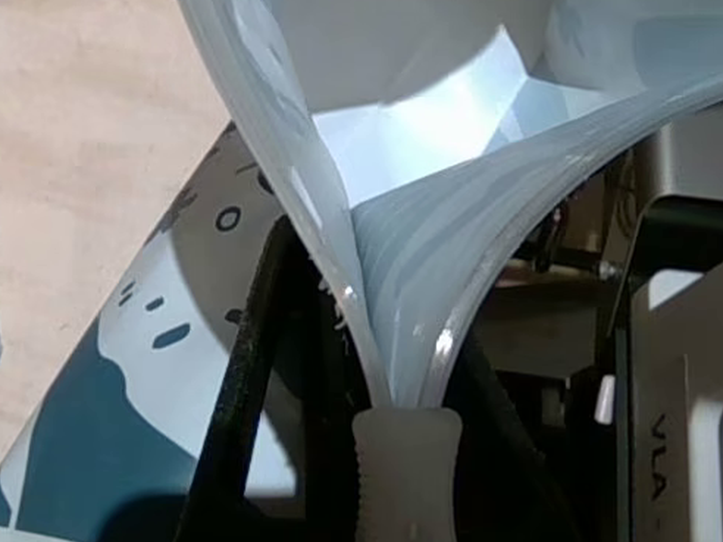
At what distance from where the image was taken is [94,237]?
0.28 m

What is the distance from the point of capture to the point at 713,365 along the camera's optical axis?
0.36m

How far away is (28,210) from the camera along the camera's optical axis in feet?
0.91

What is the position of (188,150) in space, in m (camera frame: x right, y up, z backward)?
(-0.054, 0.037, -0.294)

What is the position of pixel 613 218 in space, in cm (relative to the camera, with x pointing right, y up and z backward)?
(11.8, 2.5, -46.8)

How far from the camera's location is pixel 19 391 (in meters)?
0.26

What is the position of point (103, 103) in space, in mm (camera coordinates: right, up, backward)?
(-81, 53, -294)

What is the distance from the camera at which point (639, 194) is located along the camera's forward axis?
0.44 meters

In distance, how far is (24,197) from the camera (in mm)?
279

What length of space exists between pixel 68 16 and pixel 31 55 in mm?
18

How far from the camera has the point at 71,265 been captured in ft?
0.90

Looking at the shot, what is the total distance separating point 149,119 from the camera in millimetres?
296

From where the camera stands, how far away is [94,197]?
0.28 metres
